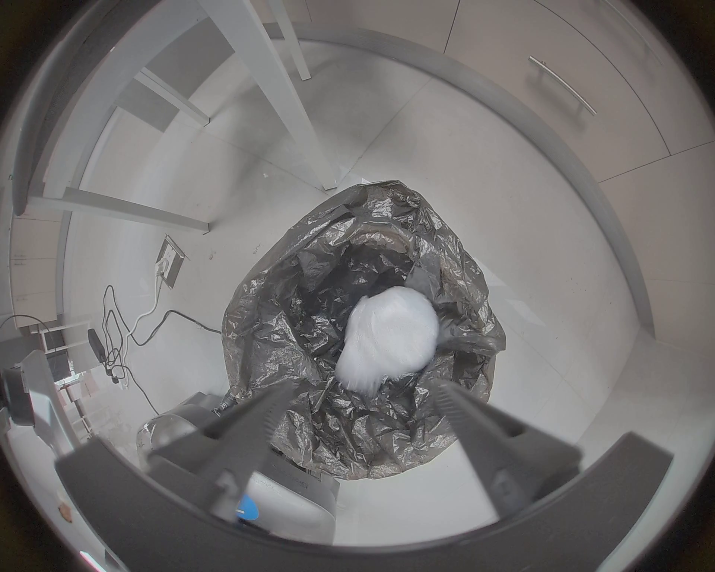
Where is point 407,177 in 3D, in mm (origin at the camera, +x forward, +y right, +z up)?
(358, 104, 225)

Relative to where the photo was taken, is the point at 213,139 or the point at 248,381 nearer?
the point at 248,381

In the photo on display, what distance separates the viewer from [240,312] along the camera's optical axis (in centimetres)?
12.8

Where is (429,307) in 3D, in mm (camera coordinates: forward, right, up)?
(152, 59, -16)

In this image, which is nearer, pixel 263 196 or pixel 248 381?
pixel 248 381

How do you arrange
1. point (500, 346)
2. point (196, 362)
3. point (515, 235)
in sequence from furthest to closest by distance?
1. point (196, 362)
2. point (515, 235)
3. point (500, 346)

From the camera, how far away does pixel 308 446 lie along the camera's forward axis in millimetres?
141

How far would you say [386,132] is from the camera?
0.354 metres

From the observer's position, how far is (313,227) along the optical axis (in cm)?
12.8

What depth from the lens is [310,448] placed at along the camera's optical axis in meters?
0.141

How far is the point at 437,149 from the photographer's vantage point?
1.143 feet

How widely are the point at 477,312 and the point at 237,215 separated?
0.488 meters

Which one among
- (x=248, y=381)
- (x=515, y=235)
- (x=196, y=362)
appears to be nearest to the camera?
(x=248, y=381)

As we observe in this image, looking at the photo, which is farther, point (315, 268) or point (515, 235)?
point (515, 235)

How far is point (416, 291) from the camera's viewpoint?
150 millimetres

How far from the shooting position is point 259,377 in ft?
0.468

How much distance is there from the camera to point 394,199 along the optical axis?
13.7 cm

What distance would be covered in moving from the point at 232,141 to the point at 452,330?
2.082 ft

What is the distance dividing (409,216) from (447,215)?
0.284m

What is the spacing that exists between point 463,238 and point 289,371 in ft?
1.261

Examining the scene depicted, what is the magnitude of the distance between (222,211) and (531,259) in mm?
741

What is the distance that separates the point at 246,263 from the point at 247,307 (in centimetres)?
32.4

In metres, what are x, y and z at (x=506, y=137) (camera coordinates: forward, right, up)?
(0.329, 0.376, 0.377)
